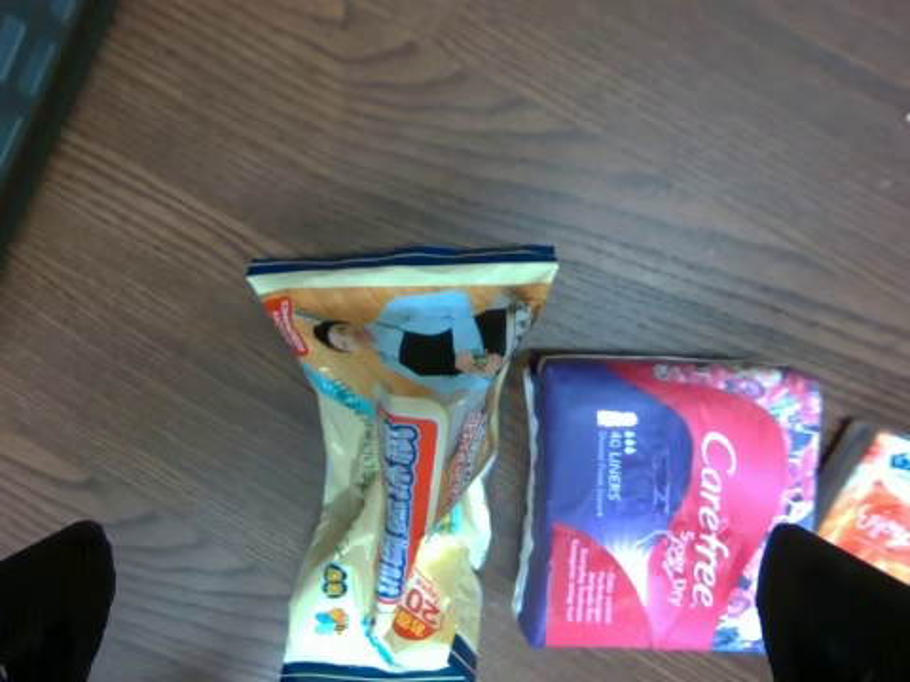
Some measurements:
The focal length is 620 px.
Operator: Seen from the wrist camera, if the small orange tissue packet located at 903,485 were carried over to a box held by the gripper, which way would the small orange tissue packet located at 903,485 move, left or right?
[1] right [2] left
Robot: [2]
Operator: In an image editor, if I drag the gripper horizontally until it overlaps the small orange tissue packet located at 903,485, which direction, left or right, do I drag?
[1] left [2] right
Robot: [2]
